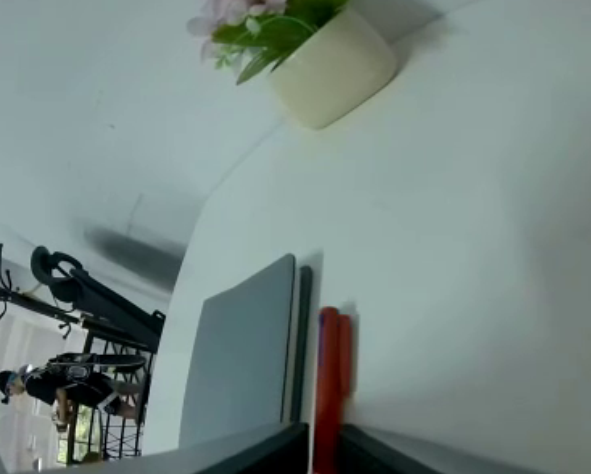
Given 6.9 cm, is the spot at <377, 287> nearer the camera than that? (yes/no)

No.

